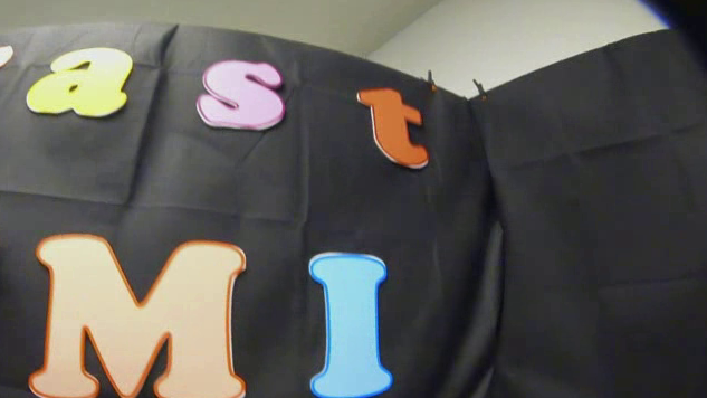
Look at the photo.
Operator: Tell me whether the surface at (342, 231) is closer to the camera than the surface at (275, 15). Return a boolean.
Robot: True
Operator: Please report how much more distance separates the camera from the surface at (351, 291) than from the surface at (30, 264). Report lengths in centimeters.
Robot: Around 27cm
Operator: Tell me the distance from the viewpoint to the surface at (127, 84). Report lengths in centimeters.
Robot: Around 65cm
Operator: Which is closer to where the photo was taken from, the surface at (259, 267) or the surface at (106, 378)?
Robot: The surface at (106, 378)
